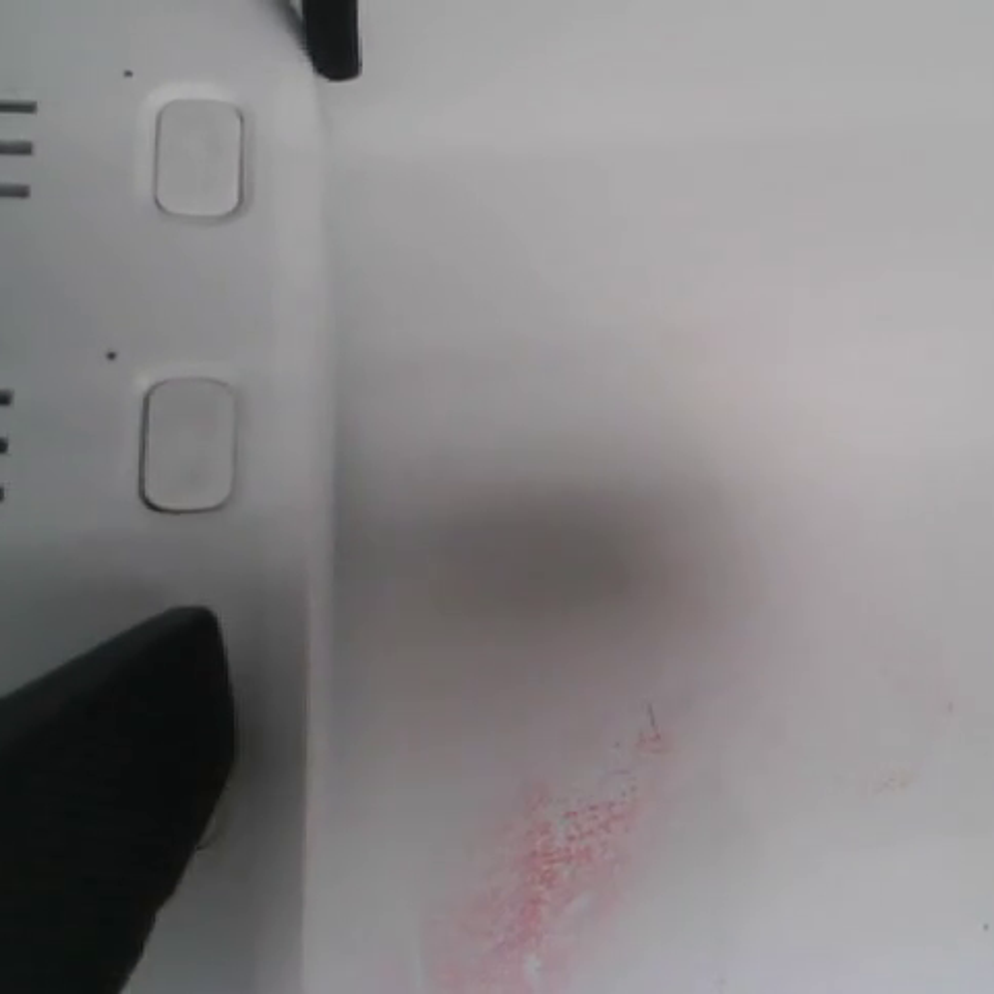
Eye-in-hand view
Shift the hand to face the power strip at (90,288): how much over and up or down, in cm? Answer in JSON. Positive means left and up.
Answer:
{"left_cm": 7.4, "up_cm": 4.6}
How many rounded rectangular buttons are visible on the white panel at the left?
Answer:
There are two rounded rectangular buttons.
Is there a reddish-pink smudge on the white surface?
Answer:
Yes, there is a reddish-pink smudge near the bottom of the photo.
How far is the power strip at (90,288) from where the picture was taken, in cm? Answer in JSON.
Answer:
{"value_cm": 13.9}
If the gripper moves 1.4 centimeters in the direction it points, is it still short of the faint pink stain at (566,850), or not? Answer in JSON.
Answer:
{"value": true}
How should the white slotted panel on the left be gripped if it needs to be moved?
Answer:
Hold it by its outer edges, keeping clear of the slots and without pressing the raised buttons.
